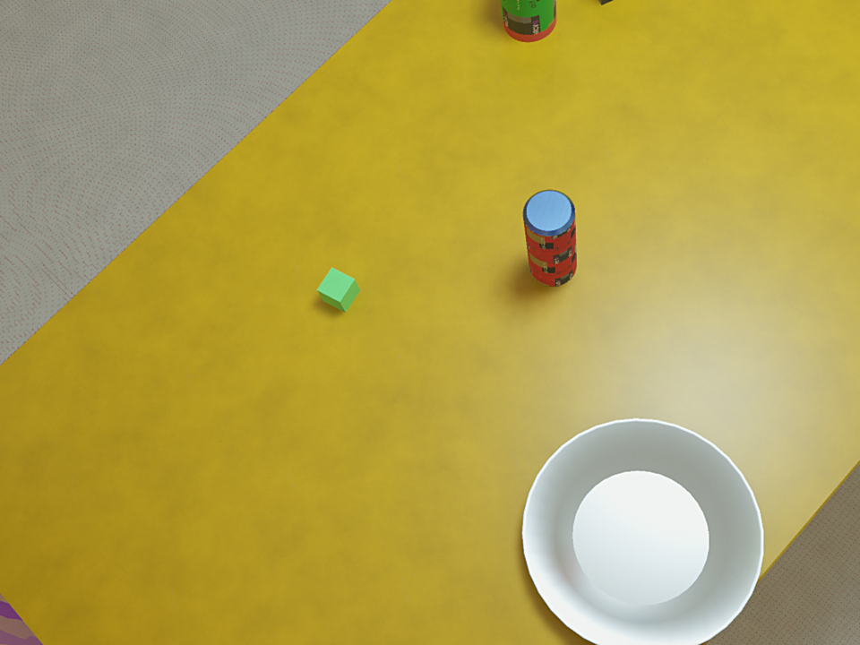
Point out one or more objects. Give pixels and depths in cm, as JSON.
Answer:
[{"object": "can", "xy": [551, 237], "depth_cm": 109.9}]

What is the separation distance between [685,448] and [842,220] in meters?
0.320

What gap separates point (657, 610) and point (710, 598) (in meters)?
0.052

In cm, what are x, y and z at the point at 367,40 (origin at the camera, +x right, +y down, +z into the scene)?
(-7.8, -35.5, 137.6)

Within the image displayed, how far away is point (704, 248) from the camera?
1208 mm

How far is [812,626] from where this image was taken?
1.888 m

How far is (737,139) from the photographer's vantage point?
1253mm

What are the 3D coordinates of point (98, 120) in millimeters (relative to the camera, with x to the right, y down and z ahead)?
(-758, -463, 2502)

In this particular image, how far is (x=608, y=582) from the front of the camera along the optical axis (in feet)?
3.555

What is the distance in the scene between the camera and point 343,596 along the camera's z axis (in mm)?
1118

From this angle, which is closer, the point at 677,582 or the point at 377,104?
the point at 677,582

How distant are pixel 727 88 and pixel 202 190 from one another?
637 mm

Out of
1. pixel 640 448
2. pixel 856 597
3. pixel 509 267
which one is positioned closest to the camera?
pixel 640 448

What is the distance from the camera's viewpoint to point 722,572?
1066 mm

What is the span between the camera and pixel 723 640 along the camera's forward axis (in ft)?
6.231

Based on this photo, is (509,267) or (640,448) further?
(509,267)

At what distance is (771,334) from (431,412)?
1.220 ft

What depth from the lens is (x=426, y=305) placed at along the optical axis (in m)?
1.228
